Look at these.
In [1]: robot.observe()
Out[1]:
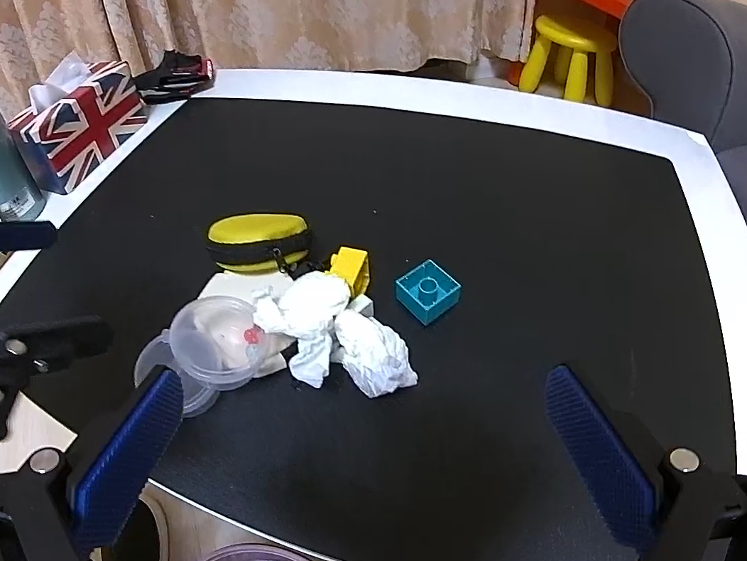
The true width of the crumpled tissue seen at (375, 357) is 40 mm.
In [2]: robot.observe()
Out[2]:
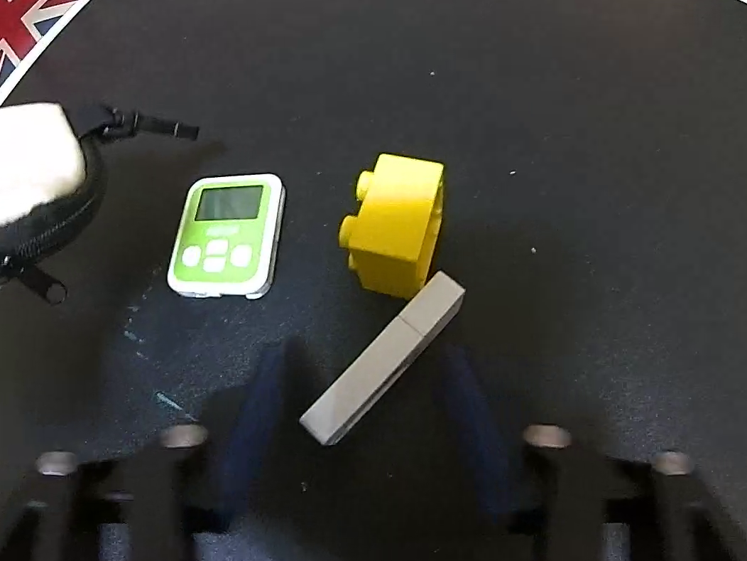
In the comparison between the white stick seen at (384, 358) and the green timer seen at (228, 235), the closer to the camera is the white stick.
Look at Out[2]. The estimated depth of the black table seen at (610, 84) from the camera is 169 mm.
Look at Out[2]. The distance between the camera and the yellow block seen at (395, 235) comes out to 114 mm.
